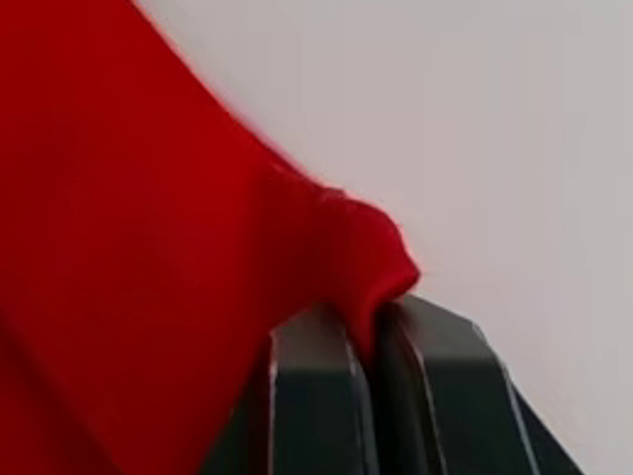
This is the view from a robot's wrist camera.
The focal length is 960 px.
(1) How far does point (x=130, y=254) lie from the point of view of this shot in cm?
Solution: 11.3
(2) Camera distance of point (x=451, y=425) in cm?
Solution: 6.7
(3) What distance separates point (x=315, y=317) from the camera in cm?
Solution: 8.5
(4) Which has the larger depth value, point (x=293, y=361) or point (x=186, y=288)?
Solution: point (x=186, y=288)
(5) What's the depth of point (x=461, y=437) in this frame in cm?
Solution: 6.7
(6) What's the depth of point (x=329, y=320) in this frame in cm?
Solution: 8.4
